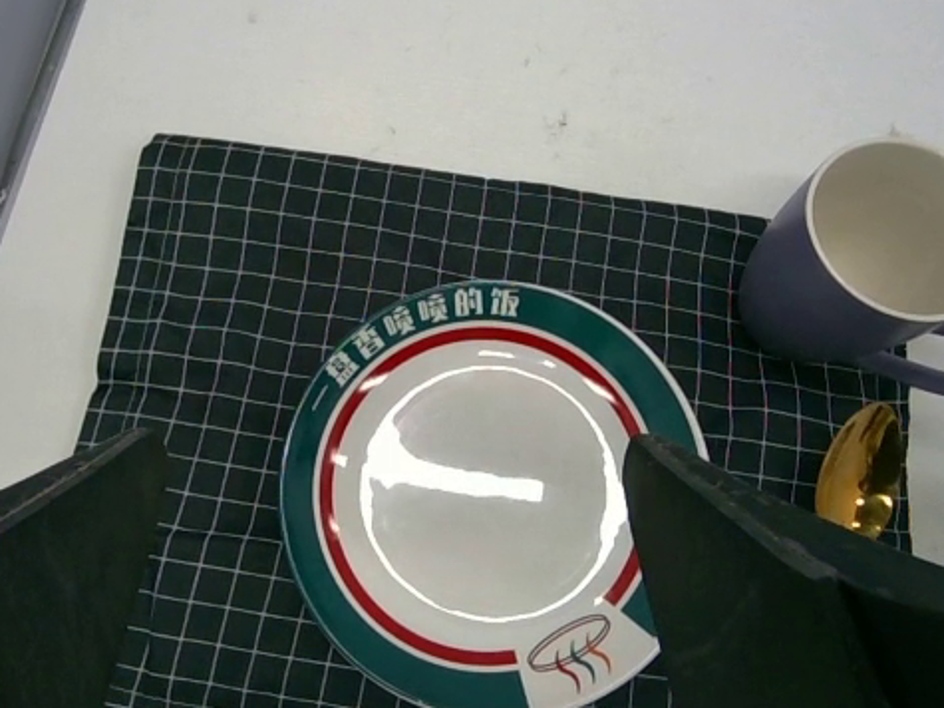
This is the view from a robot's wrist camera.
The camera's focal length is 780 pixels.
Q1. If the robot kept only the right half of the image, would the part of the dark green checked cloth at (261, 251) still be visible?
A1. no

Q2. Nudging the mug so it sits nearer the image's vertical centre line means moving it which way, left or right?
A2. left

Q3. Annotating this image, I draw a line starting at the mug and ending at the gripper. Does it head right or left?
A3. left

